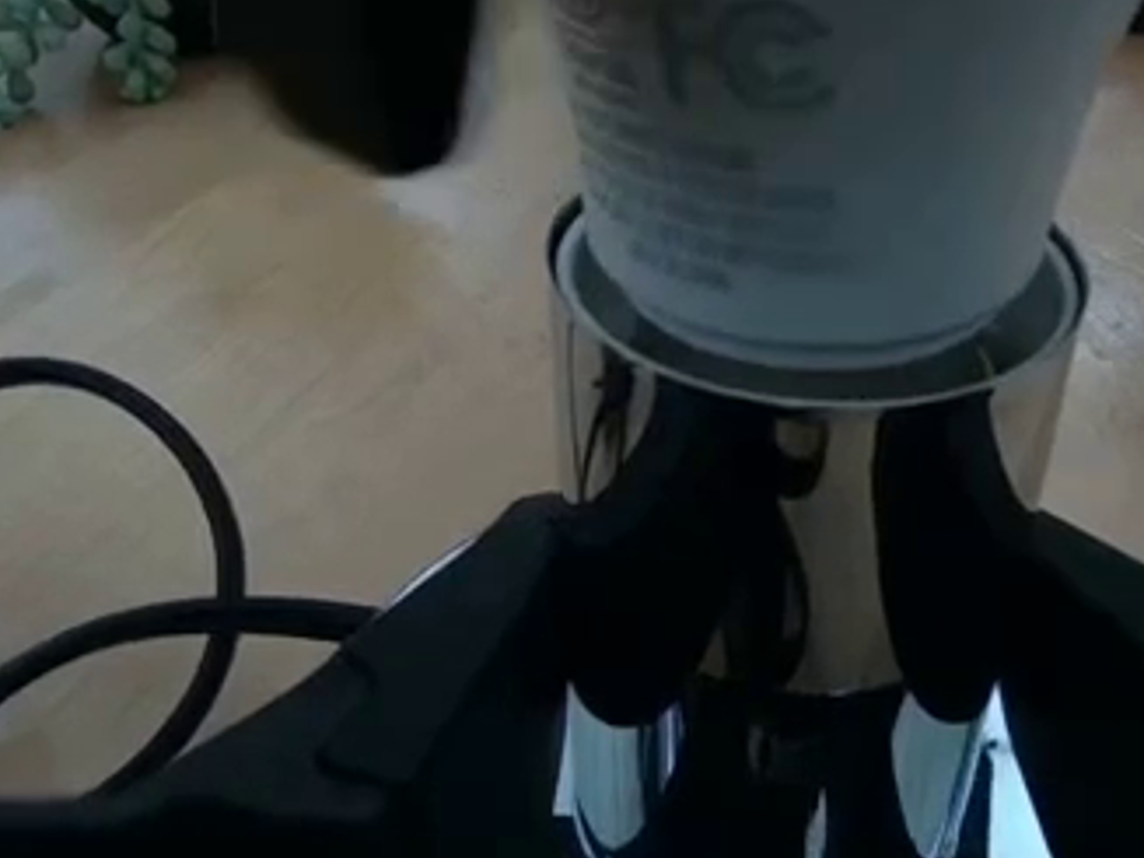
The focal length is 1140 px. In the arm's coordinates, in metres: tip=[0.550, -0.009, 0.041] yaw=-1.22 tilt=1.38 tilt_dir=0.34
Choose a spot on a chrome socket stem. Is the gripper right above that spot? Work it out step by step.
Chrome socket stem: pixel (778, 730)
Spot straight below the gripper: (742, 830)
Error right in the picture ≈ -0.001 m
Error up in the picture ≈ -0.021 m (as if seen from straight overhead; perspective puts the point's pixel above the landing spot)
Picture right, in the arm's axes = (cos(yaw), sin(yaw)) = (cos(-1.22), sin(-1.22)) = (0.344, -0.939)
Picture up, in the arm's axes = (-sin(yaw), cos(yaw)) = (0.939, 0.344)
Move = error right * picture right + error up * picture up = -0.001 * (0.344, -0.939) + (-0.021) * (0.939, 0.344) = (-0.020, -0.006) m
New position = tip + move = (0.550, -0.009) + (-0.020, -0.006) = (0.530, -0.015) m
Length of the move = sqrt((-0.020)^2 + (-0.006)^2) = 0.021 m
Lined up (within 0.02 m)? 0.021 >= 0.02, so no
